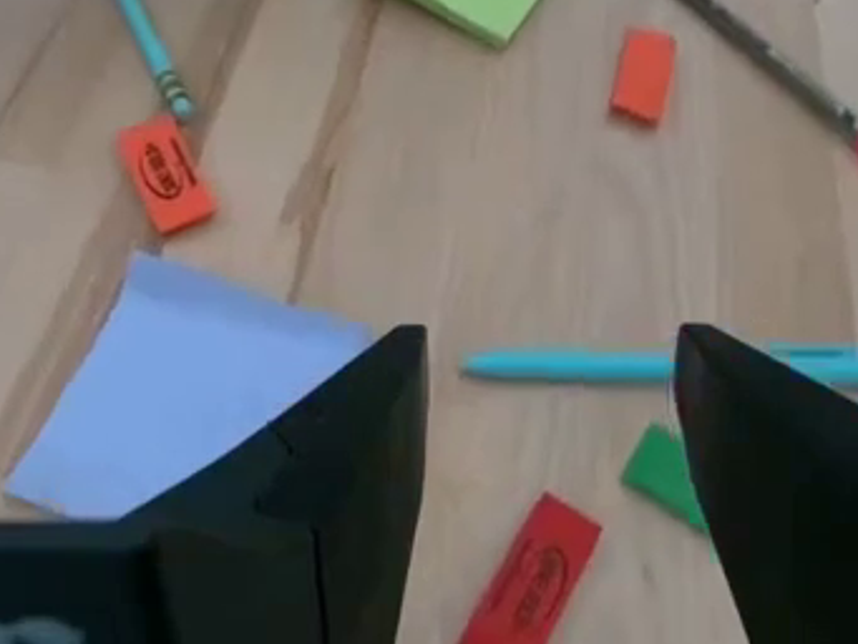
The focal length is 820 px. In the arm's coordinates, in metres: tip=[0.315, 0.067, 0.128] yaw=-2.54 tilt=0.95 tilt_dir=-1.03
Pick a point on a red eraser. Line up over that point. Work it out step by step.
Red eraser: pixel (522, 602)
Where the gripper would land: (466, 563)
Error right in the picture ≈ 0.015 m
Error up in the picture ≈ -0.010 m
Picture right, in the arm's axes = (cos(yaw), sin(yaw)) = (cos(-2.54), sin(-2.54)) = (-0.824, -0.566)
Picture up, in the arm's axes = (-sin(yaw), cos(yaw)) = (0.566, -0.824)
Move = error right * picture right + error up * picture up = 0.015 * (-0.824, -0.566) + (-0.010) * (0.566, -0.824) = (-0.018, 0.000) m
New position = tip + move = (0.315, 0.067) + (-0.018, 0.000) = (0.297, 0.067) m
Length of the move = sqrt((-0.018)^2 + 0.000^2) = 0.018 m
Lined up before the move (within 0.02 m)? 0.018 < 0.02, so yes
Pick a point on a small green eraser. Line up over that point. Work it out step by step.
Small green eraser: pixel (655, 471)
Where the gripper would land: (466, 563)
Error right in the picture ≈ 0.056 m
Error up in the picture ≈ 0.026 m
Picture right, in the arm's axes = (cos(yaw), sin(yaw)) = (cos(-2.54), sin(-2.54)) = (-0.824, -0.566)
Picture up, in the arm's axes = (-sin(yaw), cos(yaw)) = (0.566, -0.824)
Move = error right * picture right + error up * picture up = 0.056 * (-0.824, -0.566) + 0.026 * (0.566, -0.824) = (-0.031, -0.053) m
New position = tip + move = (0.315, 0.067) + (-0.031, -0.053) = (0.284, 0.014) m
Length of the move = sqrt((-0.031)^2 + (-0.053)^2) = 0.061 m
Lined up before the move (within 0.02 m)? 0.061 >= 0.02, so no
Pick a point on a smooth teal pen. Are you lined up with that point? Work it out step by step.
Smooth teal pen: pixel (834, 363)
Where the gripper would land: (466, 563)
Error right in the picture ≈ 0.121 m
Error up in the picture ≈ 0.061 m
Picture right, in the arm's axes = (cos(yaw), sin(yaw)) = (cos(-2.54), sin(-2.54)) = (-0.824, -0.566)
Picture up, in the arm's axes = (-sin(yaw), cos(yaw)) = (0.566, -0.824)
Move = error right * picture right + error up * picture up = 0.121 * (-0.824, -0.566) + 0.061 * (0.566, -0.824) = (-0.065, -0.119) m
New position = tip + move = (0.315, 0.067) + (-0.065, -0.119) = (0.250, -0.052) m
Length of the move = sqrt((-0.065)^2 + (-0.119)^2) = 0.136 m
Lined up (within 0.02 m)? 0.136 >= 0.02, so no
